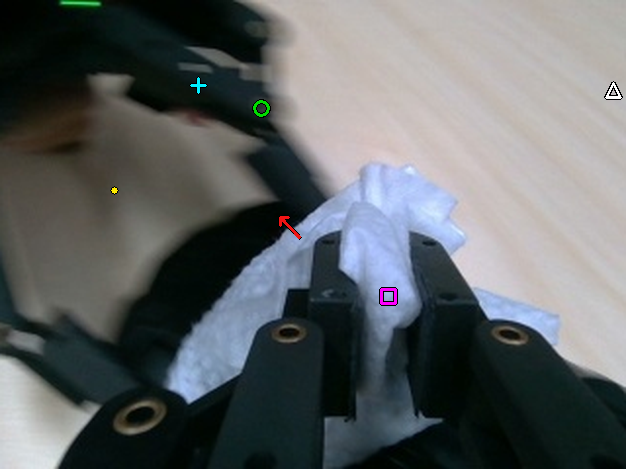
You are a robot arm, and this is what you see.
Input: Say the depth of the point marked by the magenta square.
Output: Approx. 0.075 m.
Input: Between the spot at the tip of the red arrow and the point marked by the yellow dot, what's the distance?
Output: Approx. 0.077 m.
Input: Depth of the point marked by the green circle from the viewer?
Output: Approx. 0.124 m.
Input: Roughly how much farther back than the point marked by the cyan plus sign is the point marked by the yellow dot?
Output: Approx. 0.055 m.
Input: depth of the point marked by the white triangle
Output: Approx. 0.222 m.
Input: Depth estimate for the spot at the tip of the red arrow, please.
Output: Approx. 0.135 m.
